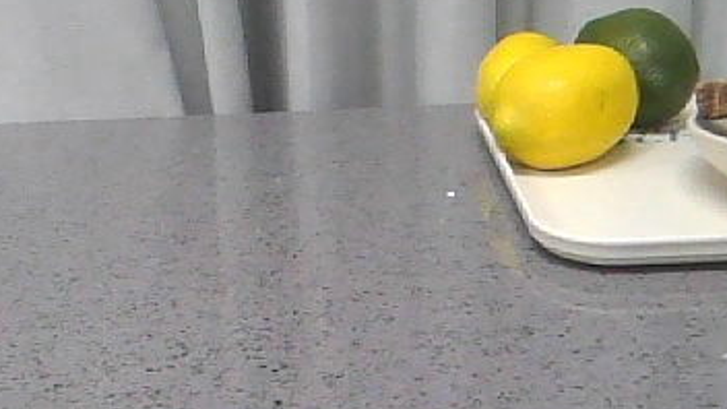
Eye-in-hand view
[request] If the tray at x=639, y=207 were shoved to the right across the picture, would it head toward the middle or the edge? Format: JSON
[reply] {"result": "the edge"}
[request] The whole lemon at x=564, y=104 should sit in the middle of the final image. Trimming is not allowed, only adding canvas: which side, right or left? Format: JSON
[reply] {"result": "right"}
